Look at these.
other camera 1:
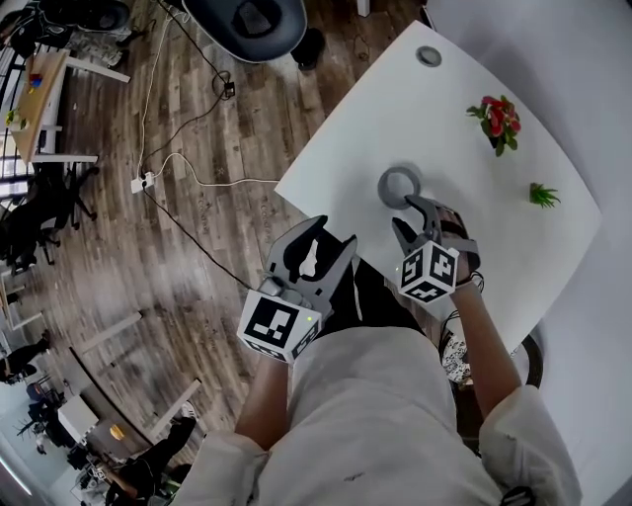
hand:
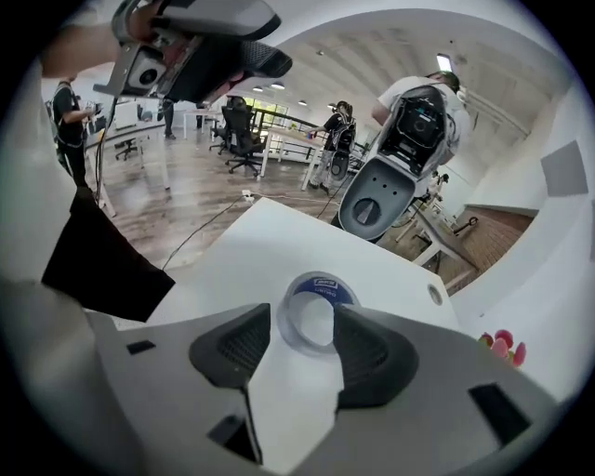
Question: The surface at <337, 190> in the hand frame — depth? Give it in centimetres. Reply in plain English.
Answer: Somewhere near 278.4 cm.

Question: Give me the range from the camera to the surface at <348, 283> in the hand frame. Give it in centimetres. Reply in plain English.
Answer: Approximately 23.1 cm.

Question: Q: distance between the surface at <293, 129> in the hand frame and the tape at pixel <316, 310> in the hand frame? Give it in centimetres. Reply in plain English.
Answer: Around 262.9 cm, point to point.

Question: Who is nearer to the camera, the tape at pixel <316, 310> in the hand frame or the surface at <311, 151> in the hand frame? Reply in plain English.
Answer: Closer: the tape at pixel <316, 310> in the hand frame

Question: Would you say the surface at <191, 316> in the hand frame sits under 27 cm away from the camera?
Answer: yes

